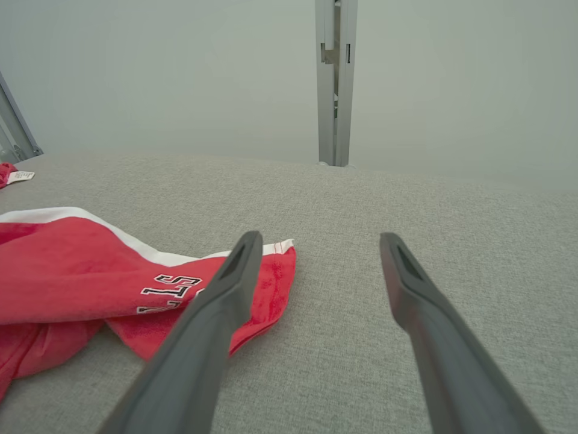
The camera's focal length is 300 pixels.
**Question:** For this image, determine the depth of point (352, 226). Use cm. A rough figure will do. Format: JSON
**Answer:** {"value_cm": 29}

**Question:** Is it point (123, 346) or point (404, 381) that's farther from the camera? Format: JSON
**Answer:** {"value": "point (123, 346)"}

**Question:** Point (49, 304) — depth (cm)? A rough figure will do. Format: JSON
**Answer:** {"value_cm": 17}

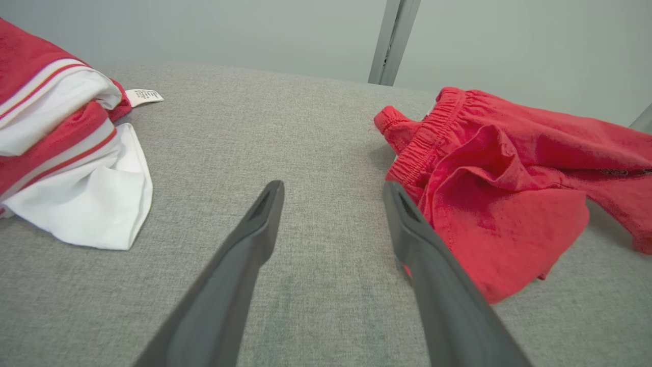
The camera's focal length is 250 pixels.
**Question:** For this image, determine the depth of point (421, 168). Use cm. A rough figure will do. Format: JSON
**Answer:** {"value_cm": 17}

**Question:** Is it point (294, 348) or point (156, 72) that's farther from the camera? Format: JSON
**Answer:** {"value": "point (156, 72)"}

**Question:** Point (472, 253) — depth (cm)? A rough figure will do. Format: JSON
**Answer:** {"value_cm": 15}

